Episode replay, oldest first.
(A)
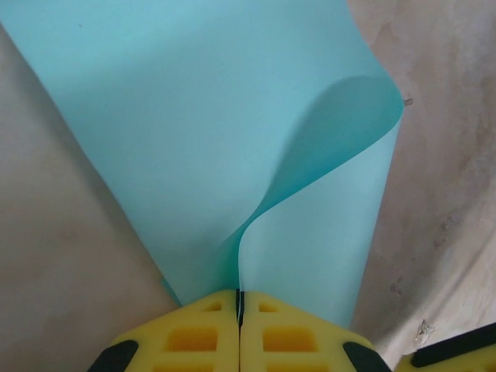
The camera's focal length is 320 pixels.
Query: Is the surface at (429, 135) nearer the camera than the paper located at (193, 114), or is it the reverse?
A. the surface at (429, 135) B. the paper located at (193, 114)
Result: B
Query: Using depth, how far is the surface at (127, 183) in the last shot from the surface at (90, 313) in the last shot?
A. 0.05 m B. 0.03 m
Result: B
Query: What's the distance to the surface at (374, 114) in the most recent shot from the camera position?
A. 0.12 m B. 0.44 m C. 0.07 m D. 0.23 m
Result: A
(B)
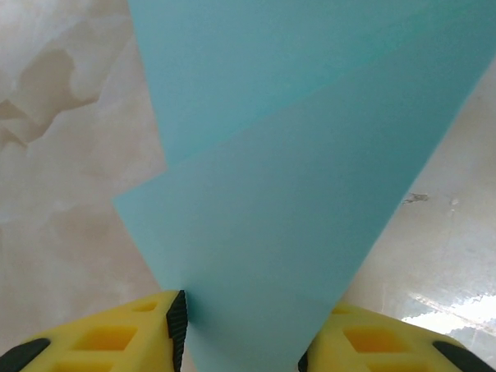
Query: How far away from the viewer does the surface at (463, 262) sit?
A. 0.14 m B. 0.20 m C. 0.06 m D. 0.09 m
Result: D
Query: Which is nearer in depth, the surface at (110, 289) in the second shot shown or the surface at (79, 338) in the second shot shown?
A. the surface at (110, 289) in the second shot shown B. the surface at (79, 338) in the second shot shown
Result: B
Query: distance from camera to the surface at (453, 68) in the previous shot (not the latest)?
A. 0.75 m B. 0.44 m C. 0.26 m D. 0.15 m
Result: D
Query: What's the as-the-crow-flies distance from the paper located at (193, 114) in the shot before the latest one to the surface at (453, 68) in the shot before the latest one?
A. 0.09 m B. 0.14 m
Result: B
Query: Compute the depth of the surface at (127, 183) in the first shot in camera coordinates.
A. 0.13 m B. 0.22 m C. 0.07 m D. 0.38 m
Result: C
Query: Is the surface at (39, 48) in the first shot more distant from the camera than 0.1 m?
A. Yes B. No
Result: B
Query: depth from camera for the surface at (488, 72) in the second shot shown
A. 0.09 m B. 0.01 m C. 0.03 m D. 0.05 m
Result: A
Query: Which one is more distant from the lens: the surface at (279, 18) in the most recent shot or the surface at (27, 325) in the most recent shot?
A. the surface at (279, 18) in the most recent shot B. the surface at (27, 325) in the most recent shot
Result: B
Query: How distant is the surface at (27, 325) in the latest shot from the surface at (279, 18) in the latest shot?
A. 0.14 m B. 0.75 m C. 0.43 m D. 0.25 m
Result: A
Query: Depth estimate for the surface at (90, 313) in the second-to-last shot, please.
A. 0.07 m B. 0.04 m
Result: A
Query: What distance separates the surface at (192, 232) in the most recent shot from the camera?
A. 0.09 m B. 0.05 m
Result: A
